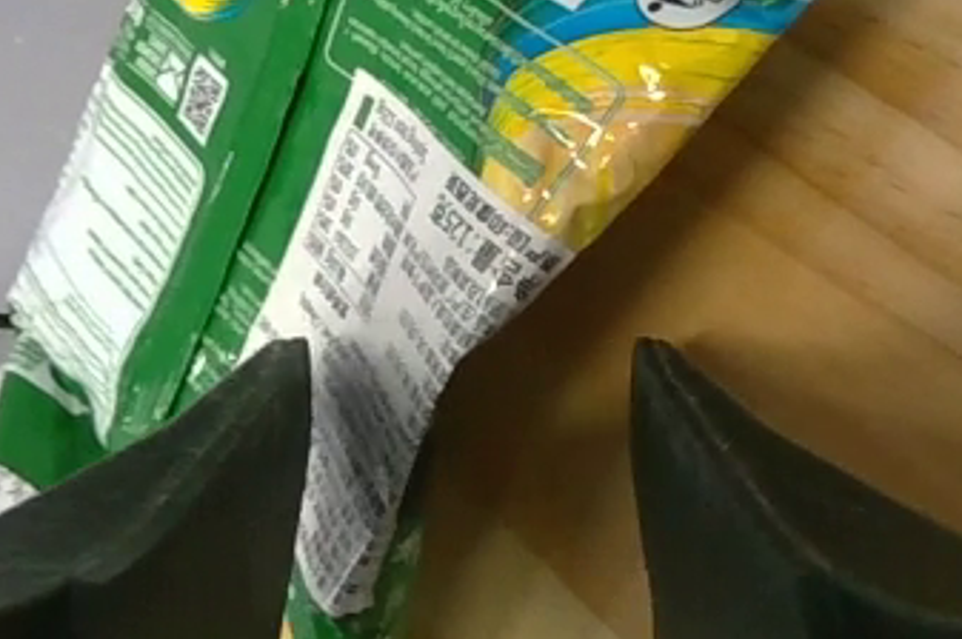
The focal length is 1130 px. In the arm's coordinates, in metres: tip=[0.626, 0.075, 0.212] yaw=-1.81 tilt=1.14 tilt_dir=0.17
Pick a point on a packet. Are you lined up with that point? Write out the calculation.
Packet: at (423, 32)
Going straight down, the gripper lands at: (467, 367)
Error right in the picture: about 0.002 m
Error up in the picture: about 0.044 m
Picture right, in the arm's axes = (cos(yaw), sin(yaw)) = (cos(-1.81), sin(-1.81)) = (-0.237, -0.972)
Picture up, in the arm's axes = (-sin(yaw), cos(yaw)) = (0.972, -0.237)
Move = error right * picture right + error up * picture up = 0.002 * (-0.237, -0.972) + 0.044 * (0.972, -0.237) = (0.042, -0.012) m
Target = tip + move = (0.626, 0.075) + (0.042, -0.012) = (0.668, 0.063) m
Distance to move = sqrt(0.042^2 + (-0.012)^2) = 0.044 m
Lined up (within 0.02 m)? 0.044 >= 0.02, so no
